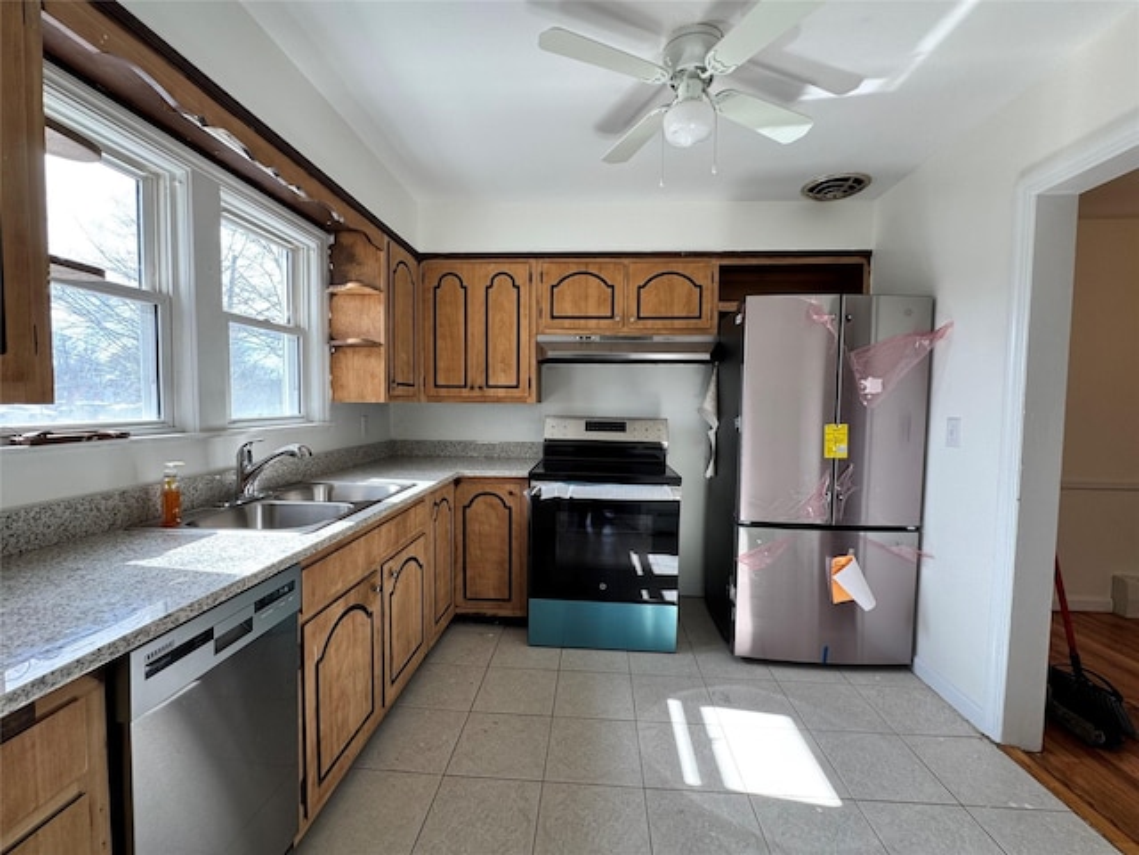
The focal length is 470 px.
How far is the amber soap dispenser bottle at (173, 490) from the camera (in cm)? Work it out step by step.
Edge pixels: (172, 461), (171, 528)
Real span ≈ 19.7 cm
Span in the image = √((172 − 171)² + (528 − 461)²) = 67 px
Depth = focal length × real span ÷ span in the image = 470 × 19.7 ÷ 67 = 138.2 cm
